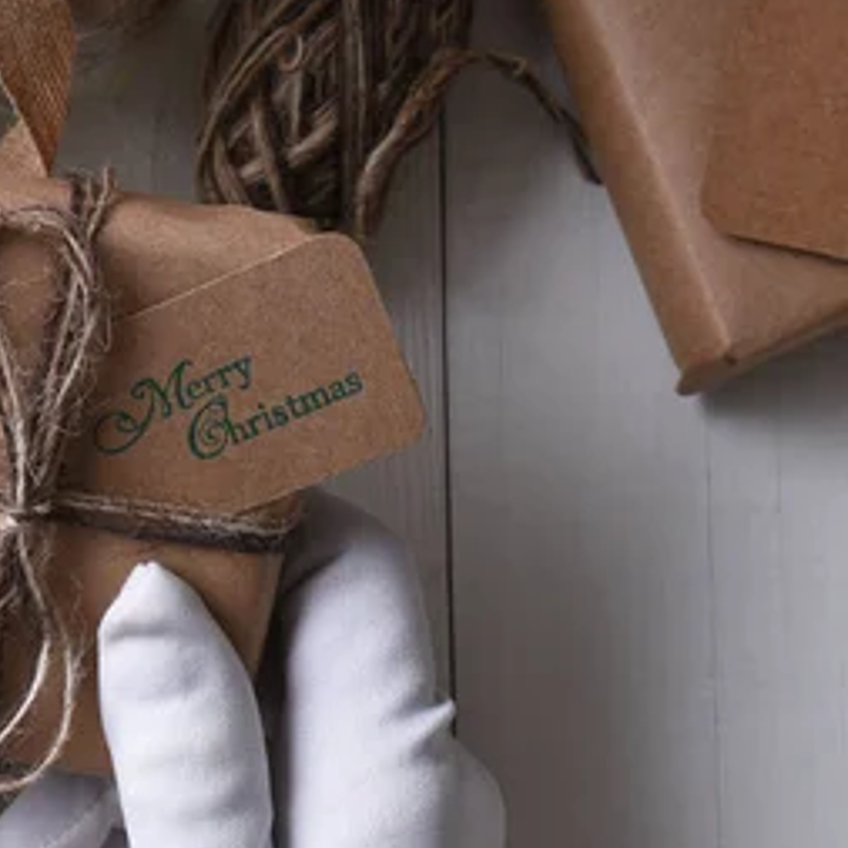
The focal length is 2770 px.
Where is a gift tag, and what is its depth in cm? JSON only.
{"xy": [253, 387], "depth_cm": 58.9}
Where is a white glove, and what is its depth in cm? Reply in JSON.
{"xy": [283, 846], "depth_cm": 65.1}
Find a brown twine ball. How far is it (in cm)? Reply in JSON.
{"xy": [346, 15], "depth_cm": 64.5}
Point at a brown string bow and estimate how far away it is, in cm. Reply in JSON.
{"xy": [21, 511], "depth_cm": 58.7}
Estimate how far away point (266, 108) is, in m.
0.654
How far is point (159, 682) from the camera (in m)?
0.604
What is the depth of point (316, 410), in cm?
58.9
